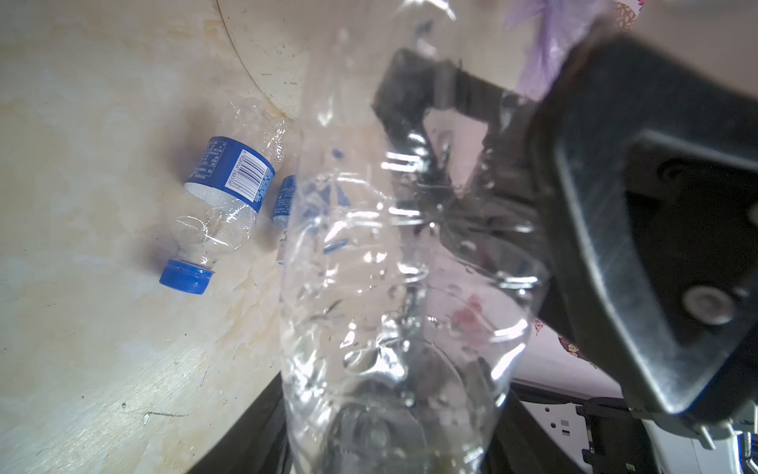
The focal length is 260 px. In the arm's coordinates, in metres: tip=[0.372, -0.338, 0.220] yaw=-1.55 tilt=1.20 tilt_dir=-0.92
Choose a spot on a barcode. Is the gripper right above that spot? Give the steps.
Barcode: at (248, 173)
Where the gripper would land: (109, 322)
Offset right in the image ≈ 0.054 m
Offset up in the image ≈ 0.106 m
Image right, in the arm's axes = (cos(yaw), sin(yaw)) = (cos(-1.55), sin(-1.55)) = (0.021, -1.000)
Image up, in the arm's axes = (-sin(yaw), cos(yaw)) = (1.000, 0.021)
Move = offset right × image right + offset up × image up = 0.054 × (0.021, -1.000) + 0.106 × (1.000, 0.021) = (0.107, -0.052) m
New position = tip + move = (0.372, -0.338) + (0.107, -0.052) = (0.479, -0.390) m
Distance to move = √(0.107² + (-0.052)²) = 0.119 m
Lined up (within 0.02 m)? 0.119 ≥ 0.02, so no
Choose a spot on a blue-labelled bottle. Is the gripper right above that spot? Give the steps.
Blue-labelled bottle: at (203, 244)
Where the gripper would land: (109, 322)
Offset right in the image ≈ 0.057 m
Offset up in the image ≈ 0.053 m
Image right, in the arm's axes = (cos(yaw), sin(yaw)) = (cos(-1.55), sin(-1.55)) = (0.021, -1.000)
Image up, in the arm's axes = (-sin(yaw), cos(yaw)) = (1.000, 0.021)
Move = offset right × image right + offset up × image up = 0.057 × (0.021, -1.000) + 0.053 × (1.000, 0.021) = (0.054, -0.056) m
New position = tip + move = (0.372, -0.338) + (0.054, -0.056) = (0.426, -0.394) m
Distance to move = √(0.054² + (-0.056)²) = 0.078 m
Lined up (within 0.02 m)? 0.078 ≥ 0.02, so no
